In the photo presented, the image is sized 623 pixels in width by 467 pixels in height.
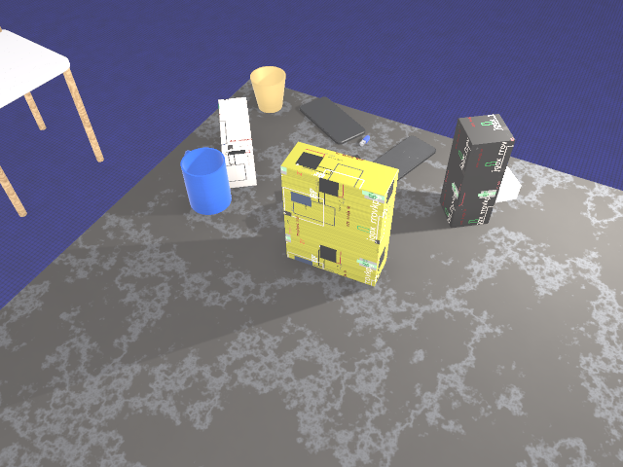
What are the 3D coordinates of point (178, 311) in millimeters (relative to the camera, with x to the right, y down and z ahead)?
(-215, 127, 909)

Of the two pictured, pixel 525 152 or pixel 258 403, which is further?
pixel 525 152

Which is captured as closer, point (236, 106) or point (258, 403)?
point (258, 403)

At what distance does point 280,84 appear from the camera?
120.7cm

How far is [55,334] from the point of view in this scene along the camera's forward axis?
34.80 inches

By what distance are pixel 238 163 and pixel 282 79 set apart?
0.289 meters

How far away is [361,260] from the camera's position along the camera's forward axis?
90.0 cm

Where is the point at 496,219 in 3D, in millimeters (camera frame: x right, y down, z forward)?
(342, -26, 1035)

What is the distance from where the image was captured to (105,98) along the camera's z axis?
103.61 inches

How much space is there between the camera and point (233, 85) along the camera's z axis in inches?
106.01

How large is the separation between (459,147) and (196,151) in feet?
1.538

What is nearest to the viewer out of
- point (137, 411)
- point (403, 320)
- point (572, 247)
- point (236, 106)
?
point (137, 411)

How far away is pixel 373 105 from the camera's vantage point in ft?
8.427

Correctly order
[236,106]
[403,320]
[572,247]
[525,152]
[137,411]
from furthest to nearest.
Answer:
[525,152]
[236,106]
[572,247]
[403,320]
[137,411]

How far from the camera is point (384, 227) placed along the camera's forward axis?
0.855m

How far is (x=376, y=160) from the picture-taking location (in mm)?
1137

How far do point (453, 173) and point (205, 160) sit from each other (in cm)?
45.2

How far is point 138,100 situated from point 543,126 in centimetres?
183.4

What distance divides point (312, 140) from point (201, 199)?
0.298 m

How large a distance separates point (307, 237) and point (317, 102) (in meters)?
0.466

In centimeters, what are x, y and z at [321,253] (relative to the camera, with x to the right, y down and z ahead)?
(1.7, 3.3, 93.2)

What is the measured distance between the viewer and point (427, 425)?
778mm

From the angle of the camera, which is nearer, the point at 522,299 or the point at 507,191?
the point at 522,299
